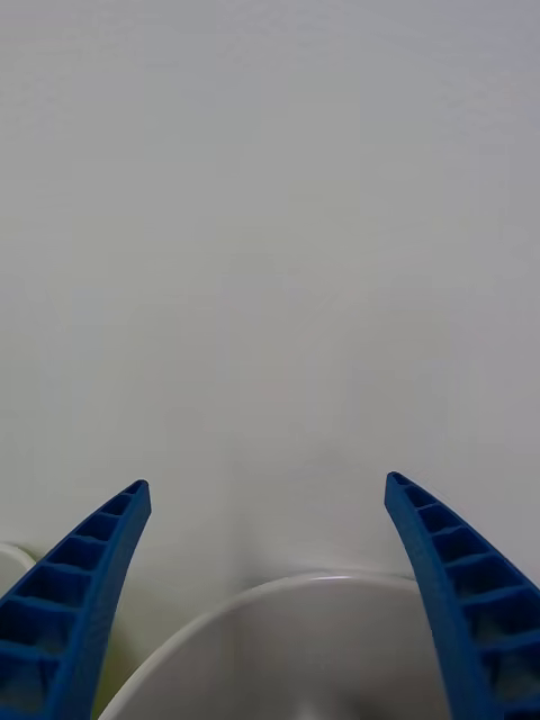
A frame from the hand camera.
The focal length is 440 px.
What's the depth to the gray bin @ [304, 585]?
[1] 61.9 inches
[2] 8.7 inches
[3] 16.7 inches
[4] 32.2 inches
[2] 8.7 inches
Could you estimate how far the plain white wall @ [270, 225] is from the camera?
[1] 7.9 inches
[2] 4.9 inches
[1] 7.9 inches
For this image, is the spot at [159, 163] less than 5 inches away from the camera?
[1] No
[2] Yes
[1] No
